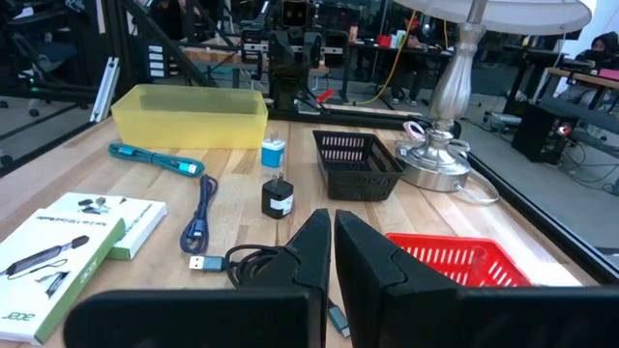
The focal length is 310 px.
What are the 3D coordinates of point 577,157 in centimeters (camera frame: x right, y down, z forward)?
(255.3, -13.9, 294.2)

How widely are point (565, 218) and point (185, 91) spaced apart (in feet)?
8.070

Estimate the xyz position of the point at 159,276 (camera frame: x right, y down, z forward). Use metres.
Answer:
(-0.139, 0.098, 0.292)

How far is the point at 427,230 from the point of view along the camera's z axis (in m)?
0.404

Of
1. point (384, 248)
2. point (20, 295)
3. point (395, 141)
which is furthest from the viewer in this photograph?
point (395, 141)

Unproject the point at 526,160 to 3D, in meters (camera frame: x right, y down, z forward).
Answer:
(2.060, -0.102, 2.936)

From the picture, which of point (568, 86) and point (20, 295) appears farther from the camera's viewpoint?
point (568, 86)

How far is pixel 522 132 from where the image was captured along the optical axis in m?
3.057

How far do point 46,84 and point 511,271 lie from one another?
95.9 cm

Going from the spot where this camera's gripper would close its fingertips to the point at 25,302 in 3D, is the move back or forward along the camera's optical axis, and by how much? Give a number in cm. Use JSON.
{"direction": "forward", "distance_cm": 12.4}

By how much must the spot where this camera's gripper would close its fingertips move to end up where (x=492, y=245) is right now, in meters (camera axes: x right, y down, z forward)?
(0.162, 0.050, 0.182)

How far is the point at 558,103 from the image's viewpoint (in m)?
2.958

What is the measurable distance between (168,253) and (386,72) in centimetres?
424.9

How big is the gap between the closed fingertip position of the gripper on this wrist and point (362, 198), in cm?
34.4

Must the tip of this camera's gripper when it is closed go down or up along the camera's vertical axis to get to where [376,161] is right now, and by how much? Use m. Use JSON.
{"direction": "up", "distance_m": 0.035}

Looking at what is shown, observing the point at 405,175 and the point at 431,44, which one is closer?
the point at 405,175

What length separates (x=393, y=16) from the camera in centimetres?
398.7

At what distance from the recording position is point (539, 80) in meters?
3.439

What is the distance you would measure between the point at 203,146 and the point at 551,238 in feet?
1.782

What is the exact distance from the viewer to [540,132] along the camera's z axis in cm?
285.5

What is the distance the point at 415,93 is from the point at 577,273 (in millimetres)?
4088

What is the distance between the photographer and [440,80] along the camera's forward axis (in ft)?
1.614

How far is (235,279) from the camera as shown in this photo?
0.282m

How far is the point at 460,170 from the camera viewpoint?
0.507 m

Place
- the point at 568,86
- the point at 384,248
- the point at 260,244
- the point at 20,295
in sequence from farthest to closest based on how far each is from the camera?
1. the point at 568,86
2. the point at 260,244
3. the point at 20,295
4. the point at 384,248

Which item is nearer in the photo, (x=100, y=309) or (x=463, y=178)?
(x=100, y=309)

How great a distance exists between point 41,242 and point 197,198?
6.65 inches
